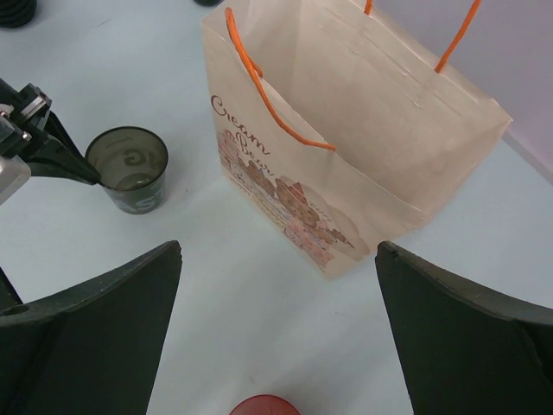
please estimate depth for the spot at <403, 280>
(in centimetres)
11.8 cm
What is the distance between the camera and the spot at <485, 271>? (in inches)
18.9 in
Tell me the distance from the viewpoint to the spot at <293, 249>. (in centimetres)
47.0 cm
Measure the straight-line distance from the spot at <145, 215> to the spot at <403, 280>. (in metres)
0.420 m
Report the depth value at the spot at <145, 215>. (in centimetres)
46.8 cm
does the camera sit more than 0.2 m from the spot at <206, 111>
yes
